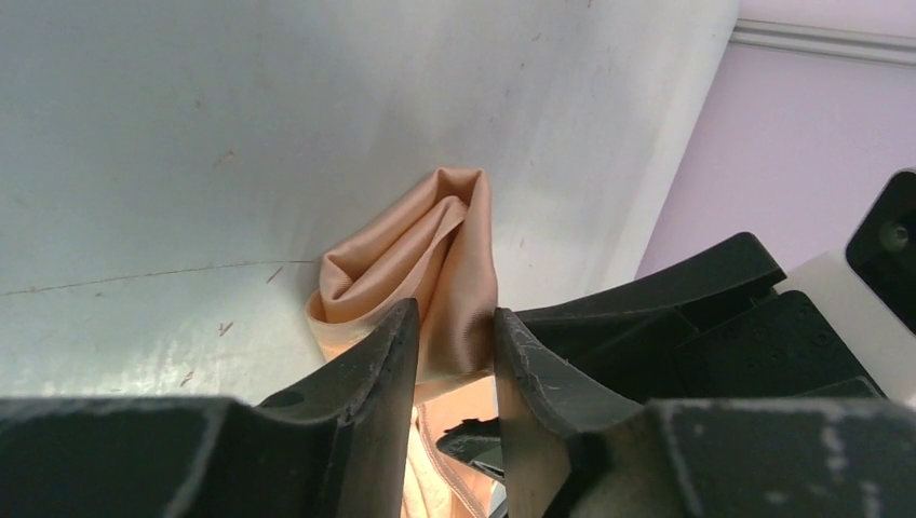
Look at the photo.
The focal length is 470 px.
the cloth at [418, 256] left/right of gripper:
left
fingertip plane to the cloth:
1.7 cm
